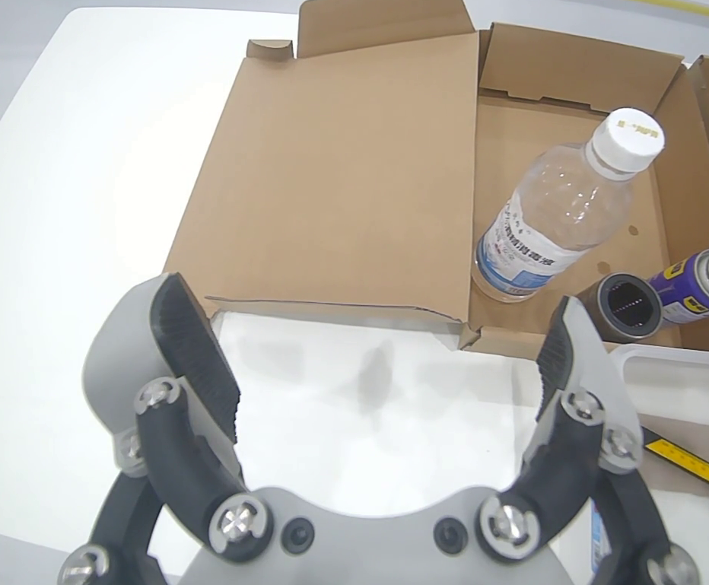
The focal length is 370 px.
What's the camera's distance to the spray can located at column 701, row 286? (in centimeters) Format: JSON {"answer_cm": 22.8}
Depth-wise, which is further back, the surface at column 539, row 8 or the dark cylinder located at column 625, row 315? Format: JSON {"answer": "surface at column 539, row 8"}
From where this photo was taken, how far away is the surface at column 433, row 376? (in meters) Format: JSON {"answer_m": 0.306}
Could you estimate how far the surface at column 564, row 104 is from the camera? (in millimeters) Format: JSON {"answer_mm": 389}
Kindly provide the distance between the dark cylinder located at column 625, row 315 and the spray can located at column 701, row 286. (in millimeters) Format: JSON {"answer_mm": 51}
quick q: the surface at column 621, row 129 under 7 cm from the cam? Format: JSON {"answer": false}
